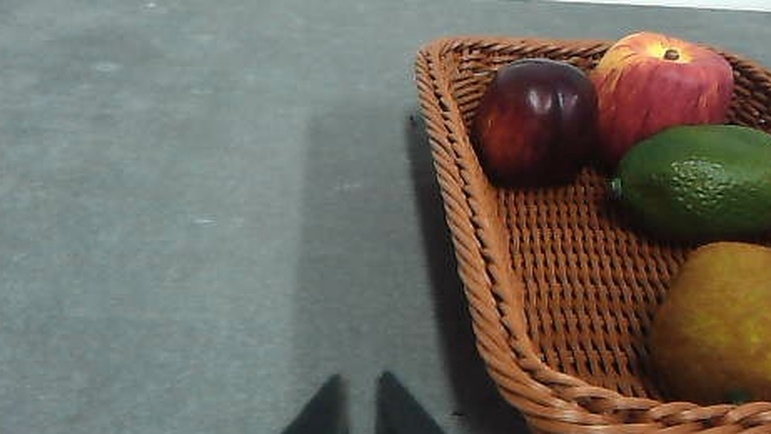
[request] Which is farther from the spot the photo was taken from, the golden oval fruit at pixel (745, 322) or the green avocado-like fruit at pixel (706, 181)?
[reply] the green avocado-like fruit
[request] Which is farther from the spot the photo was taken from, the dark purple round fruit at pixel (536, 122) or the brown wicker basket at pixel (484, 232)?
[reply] the dark purple round fruit
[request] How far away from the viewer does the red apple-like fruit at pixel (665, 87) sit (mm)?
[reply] 369 mm
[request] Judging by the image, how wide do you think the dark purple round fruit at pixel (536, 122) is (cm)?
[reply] 6.0 cm
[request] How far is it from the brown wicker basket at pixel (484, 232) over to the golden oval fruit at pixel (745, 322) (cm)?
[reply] 8.9 cm
